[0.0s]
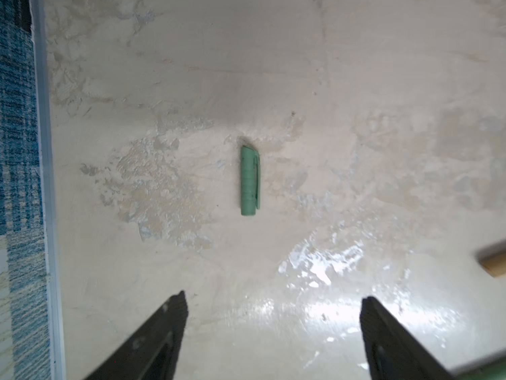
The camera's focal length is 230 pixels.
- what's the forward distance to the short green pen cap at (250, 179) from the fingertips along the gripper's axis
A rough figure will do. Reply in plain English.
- 12 centimetres or so.
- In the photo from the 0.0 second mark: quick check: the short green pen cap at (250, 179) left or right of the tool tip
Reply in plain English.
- It's left for the short green pen cap at (250, 179).
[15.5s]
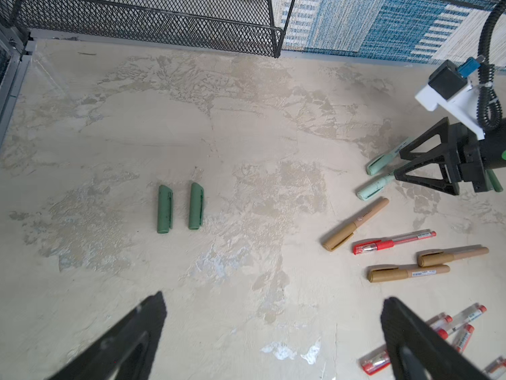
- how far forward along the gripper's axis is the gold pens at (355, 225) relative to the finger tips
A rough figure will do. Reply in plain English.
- Roughly 20 centimetres.
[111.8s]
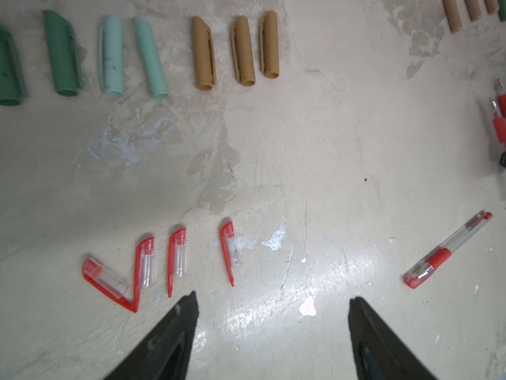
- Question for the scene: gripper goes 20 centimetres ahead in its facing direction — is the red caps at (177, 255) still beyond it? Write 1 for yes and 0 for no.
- 0
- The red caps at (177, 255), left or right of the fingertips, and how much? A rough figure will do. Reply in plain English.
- 8 centimetres to the left, roughly.
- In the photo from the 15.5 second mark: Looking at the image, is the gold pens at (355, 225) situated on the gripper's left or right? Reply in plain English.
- For the gold pens at (355, 225), it's right.
